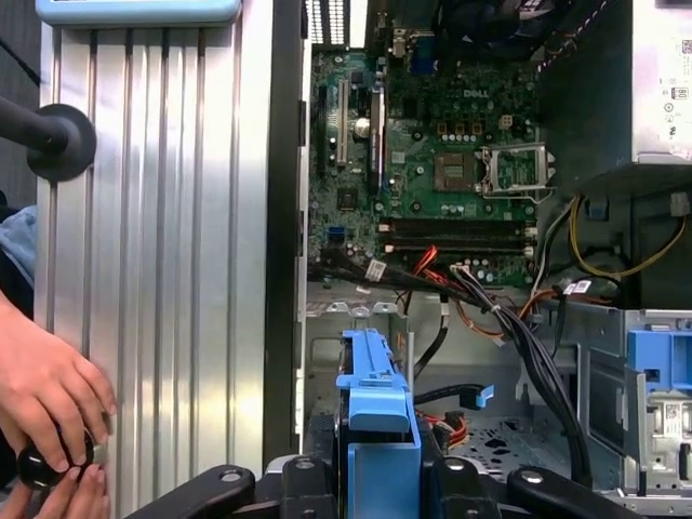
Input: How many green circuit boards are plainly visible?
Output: One
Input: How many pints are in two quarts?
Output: Four pints
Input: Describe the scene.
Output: An open desktop computer case shows a green circuit board, bundled cables and bright blue plastic parts. To its left is a ridged silver metal surface, with a person's hands holding a round black object at the lower left. Black gripper parts reach in from the bottom edge.
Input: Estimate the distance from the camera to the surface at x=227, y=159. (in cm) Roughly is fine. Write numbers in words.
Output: Forty-six centimetres.
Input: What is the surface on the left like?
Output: Ridged, silver metal
